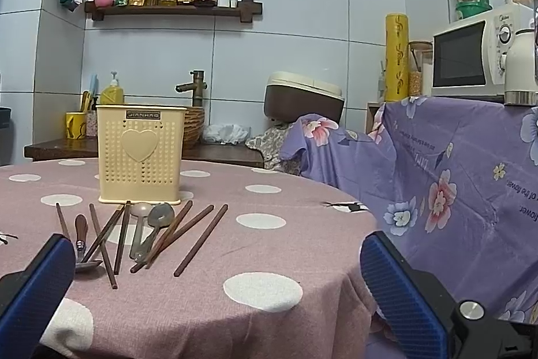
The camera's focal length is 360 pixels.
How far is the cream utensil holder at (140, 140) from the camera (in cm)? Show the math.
True span ≈ 12.9 cm
Opposite edges: (99, 154), (181, 154)
Span in the image = 181 - 99 = 82 px
Depth = focal length · true span / span in the image = 360 · 12.9 / 82 = 56.6 cm
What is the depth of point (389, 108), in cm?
121.9
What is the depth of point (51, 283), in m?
0.096
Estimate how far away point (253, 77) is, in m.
1.477
